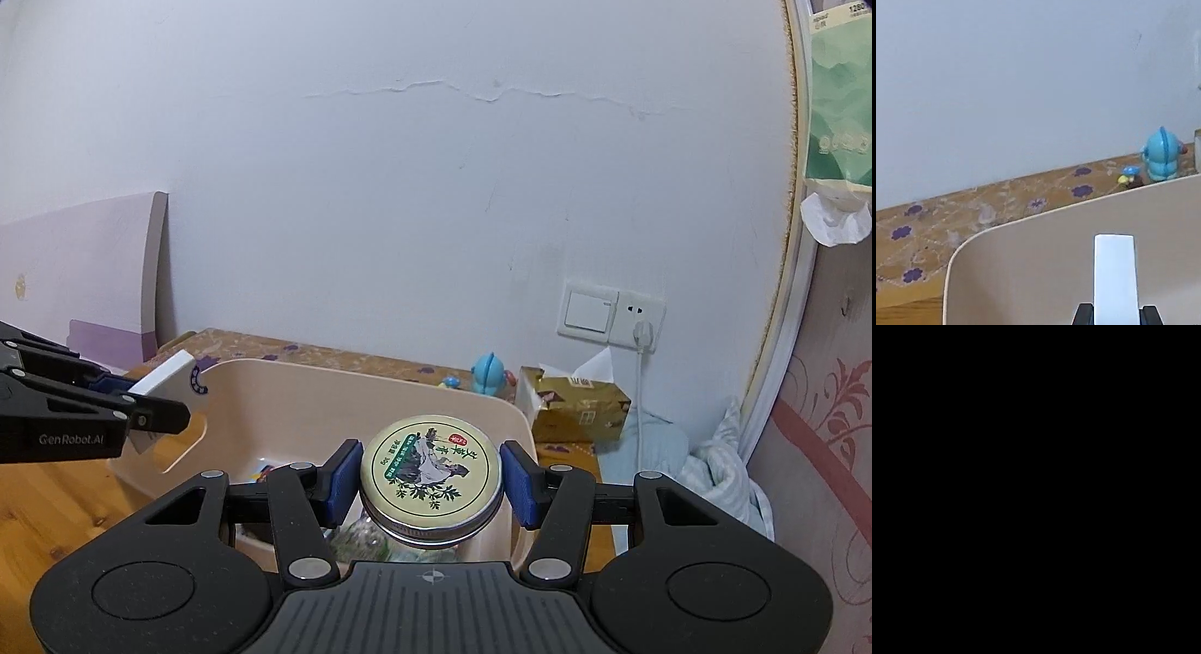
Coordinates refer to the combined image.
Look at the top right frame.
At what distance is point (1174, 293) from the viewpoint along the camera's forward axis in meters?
0.362

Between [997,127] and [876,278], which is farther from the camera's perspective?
[997,127]

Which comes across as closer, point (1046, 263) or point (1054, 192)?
point (1046, 263)

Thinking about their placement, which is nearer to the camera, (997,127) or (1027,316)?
(1027,316)

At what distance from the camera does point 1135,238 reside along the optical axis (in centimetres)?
33.7

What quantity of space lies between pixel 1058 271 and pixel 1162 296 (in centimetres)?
10.2

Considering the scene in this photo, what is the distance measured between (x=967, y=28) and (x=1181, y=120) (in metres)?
0.351

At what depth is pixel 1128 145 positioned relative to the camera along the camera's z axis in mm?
662

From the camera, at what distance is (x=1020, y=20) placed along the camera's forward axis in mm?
568

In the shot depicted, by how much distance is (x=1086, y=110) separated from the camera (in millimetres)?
630

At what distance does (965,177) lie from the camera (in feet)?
2.117

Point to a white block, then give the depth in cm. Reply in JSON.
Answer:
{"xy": [1114, 295], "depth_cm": 13.2}

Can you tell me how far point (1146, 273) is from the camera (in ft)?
1.152

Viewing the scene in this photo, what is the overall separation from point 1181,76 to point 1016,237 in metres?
0.429

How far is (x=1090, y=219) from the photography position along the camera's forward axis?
1.064 ft

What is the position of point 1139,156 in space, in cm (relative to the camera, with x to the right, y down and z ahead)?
(15.1, -1.0, 65.0)

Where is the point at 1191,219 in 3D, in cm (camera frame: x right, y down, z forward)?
(12.5, 4.6, 34.1)

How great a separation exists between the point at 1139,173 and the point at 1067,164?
133mm
